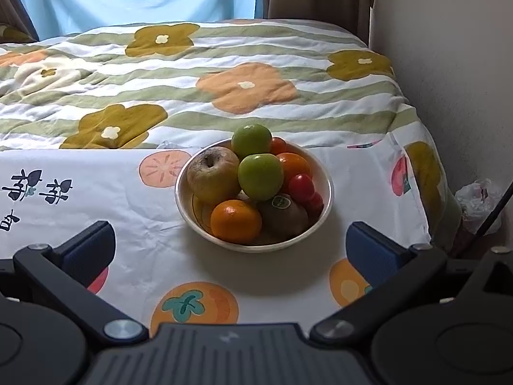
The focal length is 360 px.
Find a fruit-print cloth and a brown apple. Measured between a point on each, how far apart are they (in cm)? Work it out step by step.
Fruit-print cloth: pixel (127, 200), depth: about 49.2 cm
Brown apple: pixel (213, 175), depth: about 43.7 cm
Gap across the image: about 13.1 cm
Depth gap = 49.2 - 43.7 = 5.5 cm
Total distance = sqrt(gap across the image^2 + depth gap^2) = sqrt(13.1^2 + 5.5^2) = 14.2 cm
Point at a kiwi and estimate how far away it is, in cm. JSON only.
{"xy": [284, 212], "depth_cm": 41.2}
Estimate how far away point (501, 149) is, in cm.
75.4
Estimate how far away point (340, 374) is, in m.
0.045
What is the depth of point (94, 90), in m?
1.130
